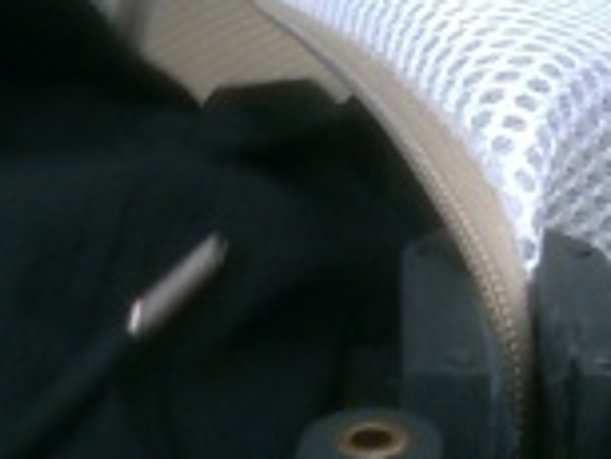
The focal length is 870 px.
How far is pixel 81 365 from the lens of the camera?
12.3cm

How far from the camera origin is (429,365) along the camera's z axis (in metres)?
0.076

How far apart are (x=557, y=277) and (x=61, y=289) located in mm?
76

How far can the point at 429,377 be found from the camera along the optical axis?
75mm

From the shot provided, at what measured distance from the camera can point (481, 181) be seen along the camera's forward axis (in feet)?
0.309

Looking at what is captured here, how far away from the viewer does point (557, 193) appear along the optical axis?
110 millimetres

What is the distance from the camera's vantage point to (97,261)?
0.135 metres

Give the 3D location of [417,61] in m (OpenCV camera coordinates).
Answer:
(0.014, -0.021, 0.107)

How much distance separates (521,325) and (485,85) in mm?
30

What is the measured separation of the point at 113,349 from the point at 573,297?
6.7 centimetres

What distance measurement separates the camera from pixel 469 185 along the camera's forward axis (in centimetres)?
9.4

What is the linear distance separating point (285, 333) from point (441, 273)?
0.047m

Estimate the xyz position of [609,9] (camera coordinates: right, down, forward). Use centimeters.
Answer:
(4.4, -3.2, 12.2)

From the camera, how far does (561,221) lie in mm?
112

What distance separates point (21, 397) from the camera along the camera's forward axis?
0.122 meters

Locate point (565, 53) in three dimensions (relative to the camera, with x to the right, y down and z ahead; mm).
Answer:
(33, -22, 108)
